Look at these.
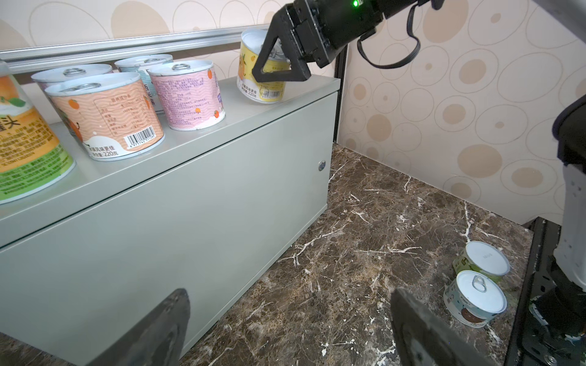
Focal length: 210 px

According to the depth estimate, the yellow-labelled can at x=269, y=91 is 30.9 cm from the camera.
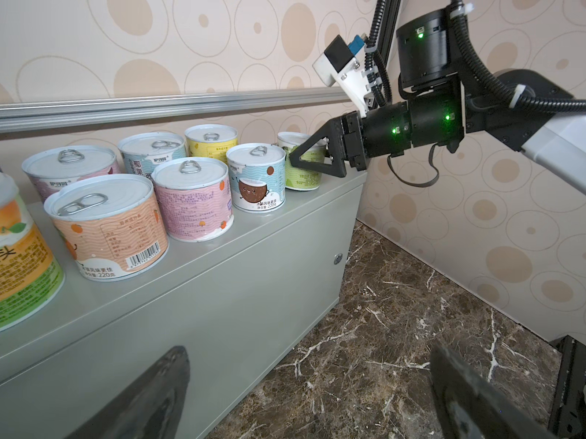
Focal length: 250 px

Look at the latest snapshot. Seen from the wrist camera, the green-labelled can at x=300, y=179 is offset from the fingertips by 1.0 cm left.
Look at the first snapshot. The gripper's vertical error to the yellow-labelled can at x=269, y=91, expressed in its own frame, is 6.3 cm up.
